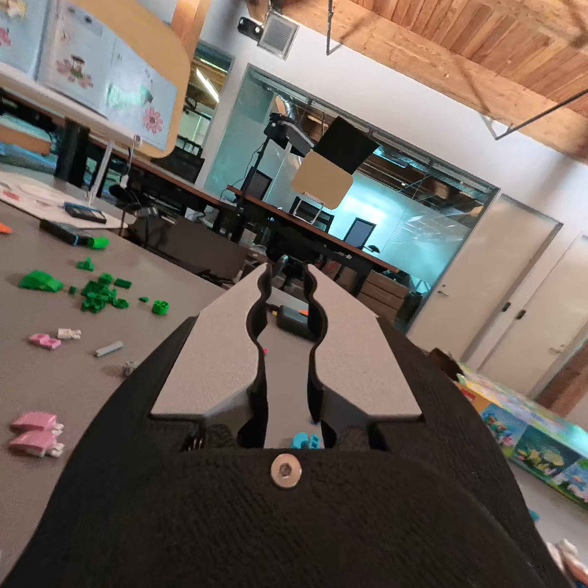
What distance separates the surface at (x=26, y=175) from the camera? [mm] Approximately 513 mm
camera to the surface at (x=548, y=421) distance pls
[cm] Approximately 41.7 cm
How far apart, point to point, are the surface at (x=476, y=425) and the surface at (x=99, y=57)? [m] Approximately 0.627 m
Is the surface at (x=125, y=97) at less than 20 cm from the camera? No
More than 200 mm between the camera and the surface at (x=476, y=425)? No
